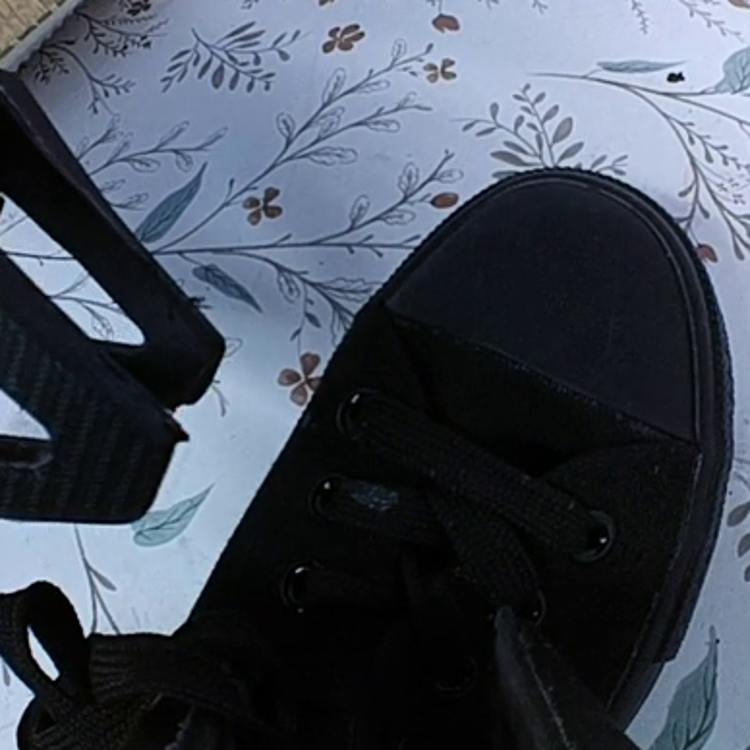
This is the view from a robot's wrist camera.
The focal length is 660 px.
For the shoe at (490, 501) to be deleted by the crop, which half of the frame should be trimmed off, left or right?
right
Which way should the camera pan to bring the shoe to the middle of the frame: right or left?
right
